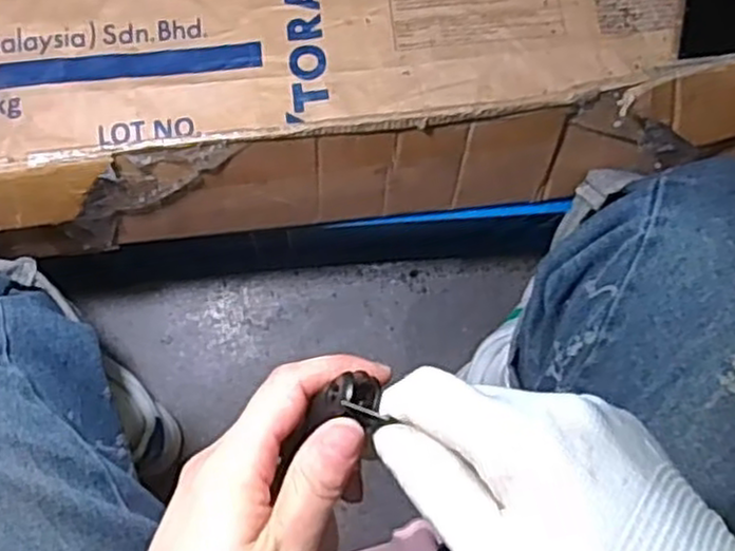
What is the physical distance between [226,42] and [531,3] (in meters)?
0.27

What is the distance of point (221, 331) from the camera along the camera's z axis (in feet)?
2.79

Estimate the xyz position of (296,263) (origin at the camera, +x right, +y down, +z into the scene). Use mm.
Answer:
(-81, -14, 865)

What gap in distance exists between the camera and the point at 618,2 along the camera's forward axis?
69.0 cm

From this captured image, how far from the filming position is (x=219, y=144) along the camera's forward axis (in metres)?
0.51

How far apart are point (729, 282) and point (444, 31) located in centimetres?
35.5

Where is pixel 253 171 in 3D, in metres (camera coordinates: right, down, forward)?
(-0.082, -0.075, 0.548)

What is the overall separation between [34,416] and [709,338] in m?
0.36

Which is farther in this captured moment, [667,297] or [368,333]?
[368,333]

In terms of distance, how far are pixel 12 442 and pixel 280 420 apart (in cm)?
18.4

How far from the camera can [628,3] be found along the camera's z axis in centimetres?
68.9

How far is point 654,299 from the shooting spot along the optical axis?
431 mm

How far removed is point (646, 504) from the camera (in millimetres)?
264

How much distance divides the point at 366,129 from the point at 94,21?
11.70 inches

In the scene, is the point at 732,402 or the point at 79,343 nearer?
the point at 732,402

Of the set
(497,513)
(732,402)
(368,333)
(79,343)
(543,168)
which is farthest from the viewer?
(368,333)

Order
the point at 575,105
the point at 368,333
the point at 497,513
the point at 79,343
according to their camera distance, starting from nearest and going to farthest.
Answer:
the point at 497,513 < the point at 79,343 < the point at 575,105 < the point at 368,333

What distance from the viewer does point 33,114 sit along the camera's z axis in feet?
2.07

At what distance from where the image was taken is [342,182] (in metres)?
0.60

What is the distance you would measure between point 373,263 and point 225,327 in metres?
0.18

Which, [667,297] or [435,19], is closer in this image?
[667,297]

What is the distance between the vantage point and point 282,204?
0.60 meters

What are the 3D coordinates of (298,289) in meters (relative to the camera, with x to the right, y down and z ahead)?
(-0.078, 0.015, 0.865)
